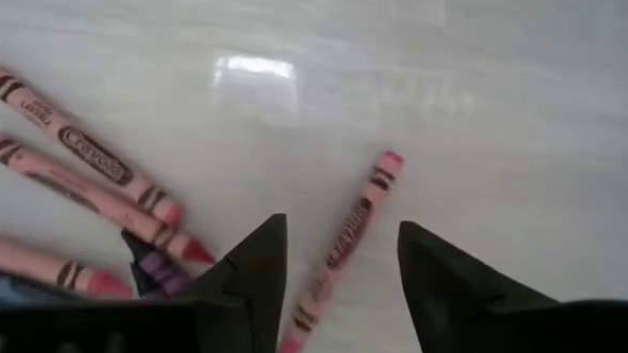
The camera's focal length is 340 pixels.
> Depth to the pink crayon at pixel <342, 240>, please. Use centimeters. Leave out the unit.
13.3
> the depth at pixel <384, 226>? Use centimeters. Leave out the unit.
13.7
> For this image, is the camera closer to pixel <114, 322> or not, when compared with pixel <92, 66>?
Yes
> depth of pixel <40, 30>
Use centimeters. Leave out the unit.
13.3
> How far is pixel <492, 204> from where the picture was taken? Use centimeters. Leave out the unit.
13.8
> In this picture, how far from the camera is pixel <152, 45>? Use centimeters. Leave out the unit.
13.4
